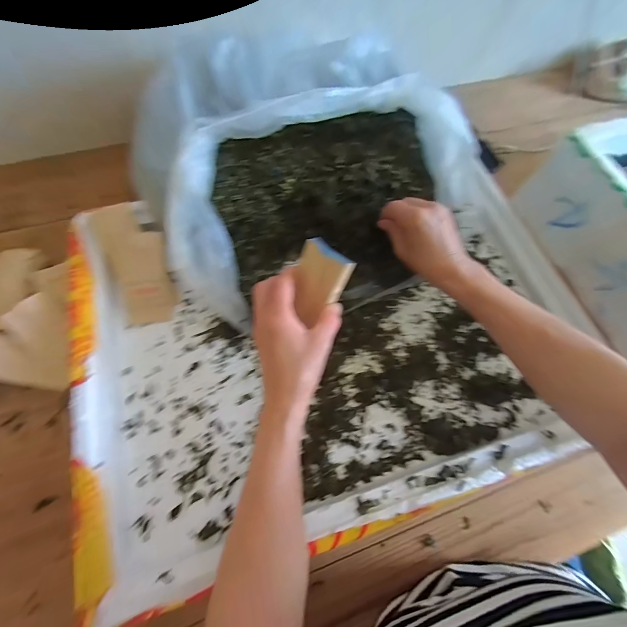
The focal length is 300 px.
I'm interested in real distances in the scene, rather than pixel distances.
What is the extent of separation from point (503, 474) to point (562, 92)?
71.4cm

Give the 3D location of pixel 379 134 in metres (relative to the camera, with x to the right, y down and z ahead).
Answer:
(0.094, -0.253, 0.425)

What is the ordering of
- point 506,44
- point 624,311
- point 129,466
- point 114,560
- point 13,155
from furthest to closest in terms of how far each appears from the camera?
point 506,44
point 13,155
point 624,311
point 129,466
point 114,560

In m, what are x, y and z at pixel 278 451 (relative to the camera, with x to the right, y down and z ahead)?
(-0.030, 0.117, 0.255)

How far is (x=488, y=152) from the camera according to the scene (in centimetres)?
51.9

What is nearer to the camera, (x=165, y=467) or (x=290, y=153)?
(x=165, y=467)

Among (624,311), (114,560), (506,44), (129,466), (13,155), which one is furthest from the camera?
(506,44)

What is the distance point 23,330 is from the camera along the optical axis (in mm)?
355

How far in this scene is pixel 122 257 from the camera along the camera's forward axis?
0.374 metres

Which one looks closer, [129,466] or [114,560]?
[114,560]

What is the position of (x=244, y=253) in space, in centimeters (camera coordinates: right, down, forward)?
(-9.1, -7.9, 39.8)

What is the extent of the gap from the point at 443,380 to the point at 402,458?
10.7cm

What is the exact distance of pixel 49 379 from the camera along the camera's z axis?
0.362m

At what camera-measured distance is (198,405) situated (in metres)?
0.345

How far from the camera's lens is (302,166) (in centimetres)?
40.3

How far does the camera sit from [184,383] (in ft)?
1.163

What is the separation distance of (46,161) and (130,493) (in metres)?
0.628

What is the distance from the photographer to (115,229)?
0.379m

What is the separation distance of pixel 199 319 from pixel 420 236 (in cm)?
28.3

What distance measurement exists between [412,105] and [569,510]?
0.516 metres

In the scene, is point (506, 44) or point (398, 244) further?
point (506, 44)

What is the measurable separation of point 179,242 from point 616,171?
1.569ft

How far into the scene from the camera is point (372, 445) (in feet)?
1.117
